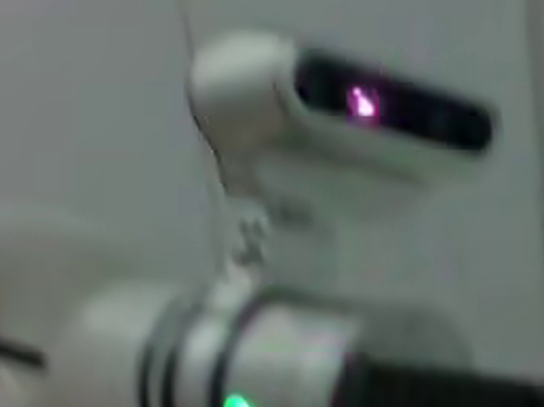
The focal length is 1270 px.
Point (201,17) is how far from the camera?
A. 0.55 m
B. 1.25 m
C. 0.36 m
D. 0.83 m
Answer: B. 1.25 m
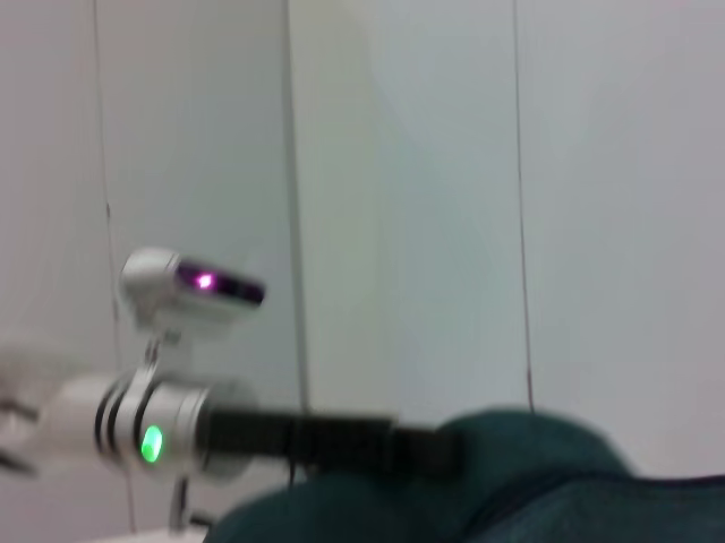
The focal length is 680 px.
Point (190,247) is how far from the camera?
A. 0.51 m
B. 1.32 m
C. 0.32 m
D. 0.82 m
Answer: B. 1.32 m
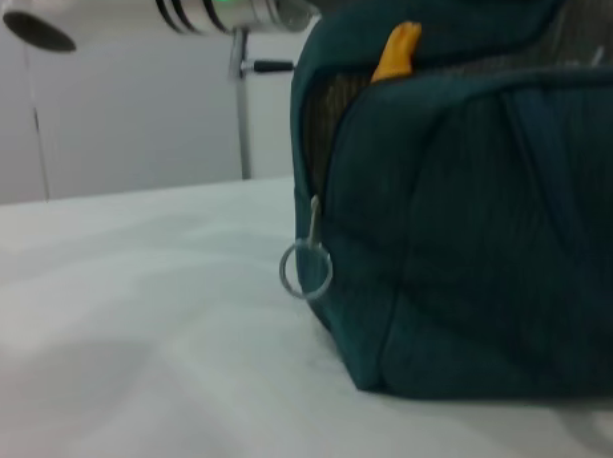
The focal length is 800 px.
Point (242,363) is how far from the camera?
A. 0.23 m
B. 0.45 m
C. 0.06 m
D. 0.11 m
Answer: B. 0.45 m
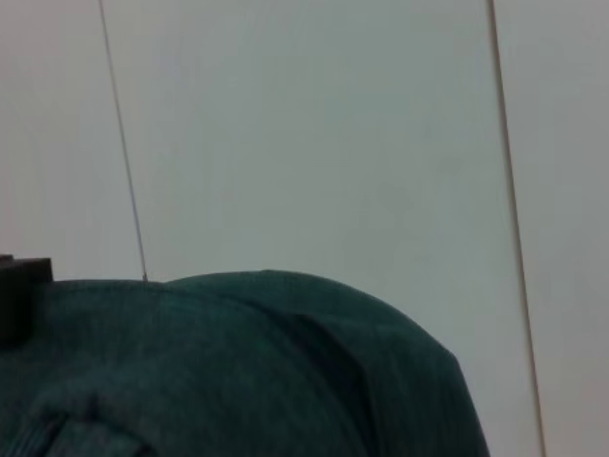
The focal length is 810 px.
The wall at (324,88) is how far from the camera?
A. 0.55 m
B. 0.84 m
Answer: A. 0.55 m
